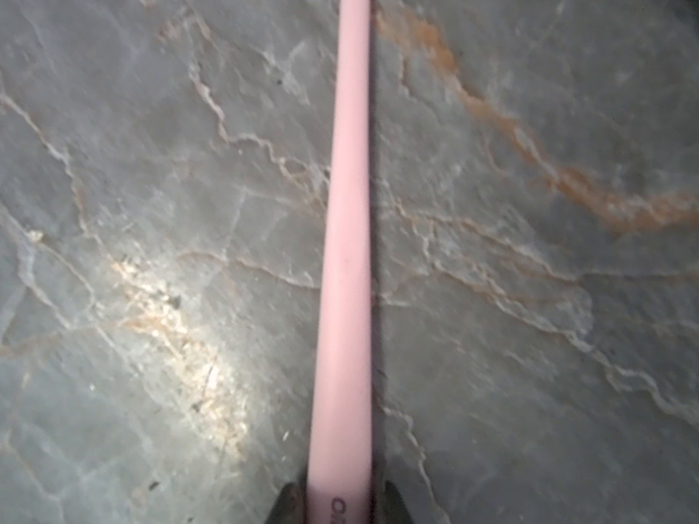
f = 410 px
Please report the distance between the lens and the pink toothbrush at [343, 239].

It's roughly 9.2 cm from the lens.

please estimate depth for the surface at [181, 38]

Somewhere near 9.4 cm.

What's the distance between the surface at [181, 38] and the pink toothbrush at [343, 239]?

Roughly 5.7 cm in a straight line.

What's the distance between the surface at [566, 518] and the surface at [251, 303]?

Roughly 8.7 cm in a straight line.

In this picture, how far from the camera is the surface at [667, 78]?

9.3 cm or so.

